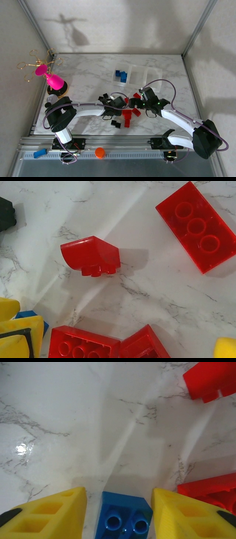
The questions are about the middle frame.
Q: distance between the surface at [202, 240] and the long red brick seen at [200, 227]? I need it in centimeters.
Around 1.0 centimeters, point to point.
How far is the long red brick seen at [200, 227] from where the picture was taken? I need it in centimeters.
It's 13.8 centimeters away.
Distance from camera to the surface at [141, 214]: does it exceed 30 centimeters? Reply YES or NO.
NO
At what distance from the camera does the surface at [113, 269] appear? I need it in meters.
Estimated at 0.170 meters.
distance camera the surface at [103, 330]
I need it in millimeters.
Somewhere near 181 millimeters.
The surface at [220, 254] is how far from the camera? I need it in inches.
I'd say 5.1 inches.
